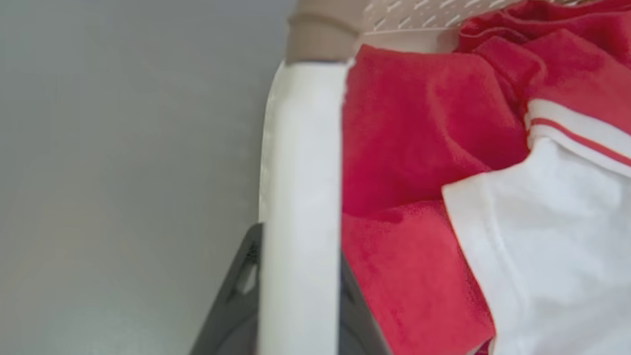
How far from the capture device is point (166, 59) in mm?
202

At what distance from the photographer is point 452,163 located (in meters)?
0.165

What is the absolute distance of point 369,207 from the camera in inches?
6.98

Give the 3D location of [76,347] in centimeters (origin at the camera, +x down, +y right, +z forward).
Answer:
(8.5, -11.9, 20.4)

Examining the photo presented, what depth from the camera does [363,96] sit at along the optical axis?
0.180 m

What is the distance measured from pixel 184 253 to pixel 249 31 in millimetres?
112

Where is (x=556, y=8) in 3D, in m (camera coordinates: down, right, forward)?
(-0.065, 0.092, 0.181)

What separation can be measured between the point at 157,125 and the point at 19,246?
8.6cm

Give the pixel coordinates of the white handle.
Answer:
(297, 154)

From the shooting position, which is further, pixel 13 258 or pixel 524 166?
pixel 13 258

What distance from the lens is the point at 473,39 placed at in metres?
0.192

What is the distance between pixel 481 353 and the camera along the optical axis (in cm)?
20.6

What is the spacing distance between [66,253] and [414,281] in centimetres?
15.8

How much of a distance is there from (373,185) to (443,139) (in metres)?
0.031

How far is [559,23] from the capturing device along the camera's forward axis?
17.9 centimetres

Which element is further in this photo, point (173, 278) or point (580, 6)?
point (173, 278)

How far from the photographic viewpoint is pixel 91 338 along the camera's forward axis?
8.12 inches

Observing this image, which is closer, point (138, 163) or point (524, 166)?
point (524, 166)
